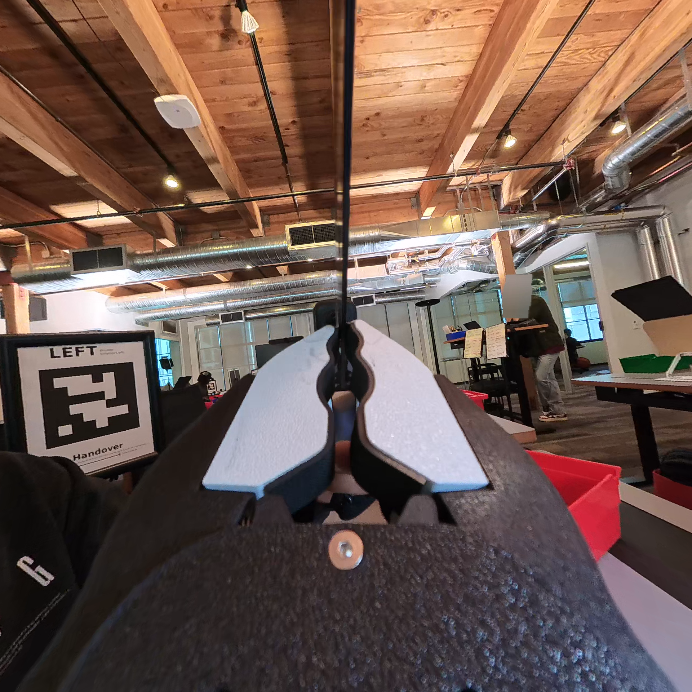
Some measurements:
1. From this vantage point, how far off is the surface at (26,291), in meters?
3.937 m.
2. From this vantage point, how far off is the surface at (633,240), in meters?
4.319 m.
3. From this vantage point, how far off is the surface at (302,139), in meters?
3.045 m.
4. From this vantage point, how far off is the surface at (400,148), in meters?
3.388 m.
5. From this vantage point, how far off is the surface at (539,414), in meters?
3.954 m.
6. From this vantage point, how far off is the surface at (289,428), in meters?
0.076 m.
